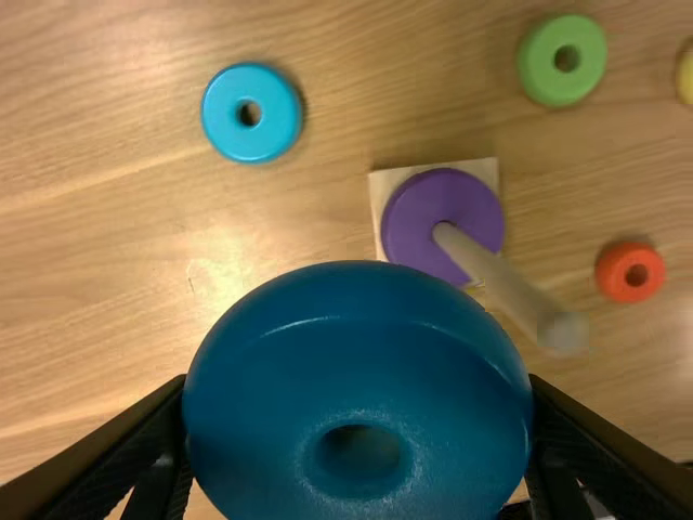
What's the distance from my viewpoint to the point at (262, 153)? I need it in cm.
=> Maybe 26.8 cm.
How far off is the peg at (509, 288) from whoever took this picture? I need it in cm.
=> About 15.9 cm from the camera.
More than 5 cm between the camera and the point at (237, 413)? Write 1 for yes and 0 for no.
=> 1
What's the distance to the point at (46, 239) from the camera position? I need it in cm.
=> About 29.7 cm from the camera.
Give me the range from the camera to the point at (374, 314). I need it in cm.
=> Estimated at 6.8 cm.
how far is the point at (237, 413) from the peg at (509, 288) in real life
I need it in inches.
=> 4.6 in or so.
